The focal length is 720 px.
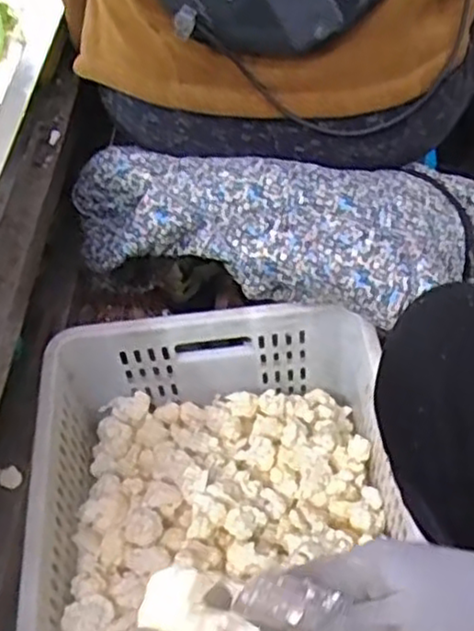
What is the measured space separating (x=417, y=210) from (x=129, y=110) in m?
0.34

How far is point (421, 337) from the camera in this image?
0.47m

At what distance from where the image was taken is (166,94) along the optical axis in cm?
78.2

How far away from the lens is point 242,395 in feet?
2.81

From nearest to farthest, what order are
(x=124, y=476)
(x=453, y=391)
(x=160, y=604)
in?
(x=160, y=604) → (x=453, y=391) → (x=124, y=476)

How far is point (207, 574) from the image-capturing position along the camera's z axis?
0.68 metres

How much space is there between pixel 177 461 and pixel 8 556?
19.0cm

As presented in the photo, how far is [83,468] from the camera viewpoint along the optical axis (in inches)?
32.23

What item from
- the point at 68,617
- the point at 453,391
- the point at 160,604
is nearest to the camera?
the point at 160,604

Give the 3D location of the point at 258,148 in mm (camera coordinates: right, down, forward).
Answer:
(24, -179, 786)

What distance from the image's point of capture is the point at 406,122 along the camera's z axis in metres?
0.76

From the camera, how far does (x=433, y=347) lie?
0.47 m

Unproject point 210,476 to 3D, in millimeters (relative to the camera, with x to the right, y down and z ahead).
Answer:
(-28, 173, 770)

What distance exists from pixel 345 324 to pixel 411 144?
8.26 inches

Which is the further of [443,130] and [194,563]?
[443,130]

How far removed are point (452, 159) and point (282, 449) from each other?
767 millimetres

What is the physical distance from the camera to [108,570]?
713mm

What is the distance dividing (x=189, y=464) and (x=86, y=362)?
0.551ft

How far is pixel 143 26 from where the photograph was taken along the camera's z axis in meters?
0.74

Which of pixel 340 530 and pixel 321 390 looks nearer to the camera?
pixel 340 530

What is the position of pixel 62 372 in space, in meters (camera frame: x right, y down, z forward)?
(-0.190, 0.064, 0.809)

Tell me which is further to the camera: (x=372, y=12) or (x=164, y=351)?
(x=164, y=351)

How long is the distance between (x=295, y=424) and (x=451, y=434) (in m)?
0.38
